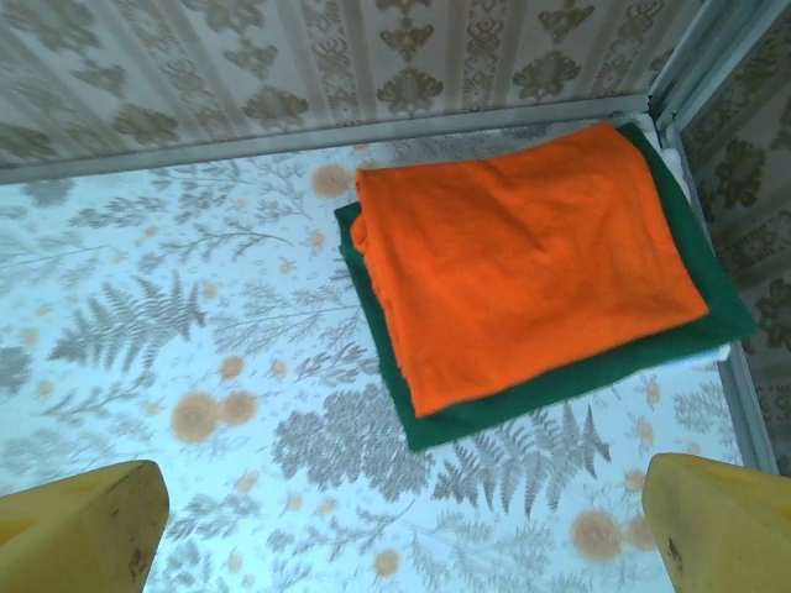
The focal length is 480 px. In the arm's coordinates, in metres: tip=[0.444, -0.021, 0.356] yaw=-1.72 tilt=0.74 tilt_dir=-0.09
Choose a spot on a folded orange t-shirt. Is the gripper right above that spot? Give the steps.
Folded orange t-shirt: pixel (519, 260)
Where the gripper would land: (421, 453)
Gap right in the image ≈ 0.081 m
Gap up in the image ≈ 0.143 m
Image right, in the arm's axes = (cos(yaw), sin(yaw)) = (cos(-1.72), sin(-1.72)) = (-0.149, -0.989)
Image up, in the arm's axes = (-sin(yaw), cos(yaw)) = (0.989, -0.149)
Move = gap right × image right + gap up × image up = 0.081 × (-0.149, -0.989) + 0.143 × (0.989, -0.149) = (0.129, -0.101) m
Goal = tip + move = (0.444, -0.021) + (0.129, -0.101) = (0.573, -0.122) m
Distance to move = √(0.129² + (-0.101)²) = 0.164 m
Lined up (within 0.02 m)? 0.164 ≥ 0.02, so no
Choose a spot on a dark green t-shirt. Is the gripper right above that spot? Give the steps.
Dark green t-shirt: pixel (550, 393)
Where the gripper would land: (421, 453)
Gap right in the image ≈ 0.102 m
Gap up in the image ≈ 0.044 m
Image right, in the arm's axes = (cos(yaw), sin(yaw)) = (cos(-1.72), sin(-1.72)) = (-0.149, -0.989)
Image up, in the arm's axes = (-sin(yaw), cos(yaw)) = (0.989, -0.149)
Move = gap right × image right + gap up × image up = 0.102 × (-0.149, -0.989) + 0.044 × (0.989, -0.149) = (0.028, -0.107) m
Goal = tip + move = (0.444, -0.021) + (0.028, -0.107) = (0.472, -0.128) m
Distance to move = √(0.028² + (-0.107)²) = 0.111 m
Lined up (within 0.02 m)? 0.111 ≥ 0.02, so no
